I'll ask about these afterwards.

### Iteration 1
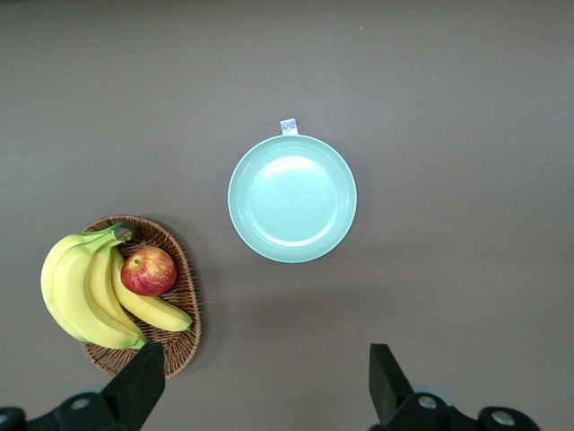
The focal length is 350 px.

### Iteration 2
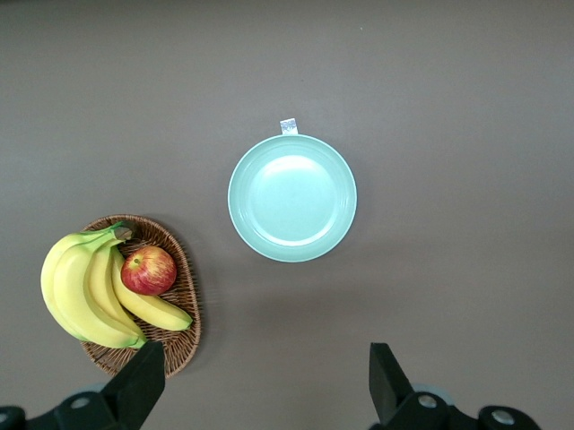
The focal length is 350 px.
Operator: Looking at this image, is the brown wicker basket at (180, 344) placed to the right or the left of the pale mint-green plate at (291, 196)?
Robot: Left.
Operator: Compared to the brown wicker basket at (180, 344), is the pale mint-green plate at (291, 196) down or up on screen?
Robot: Up.
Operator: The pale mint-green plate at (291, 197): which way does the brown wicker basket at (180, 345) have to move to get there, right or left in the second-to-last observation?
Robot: Right.
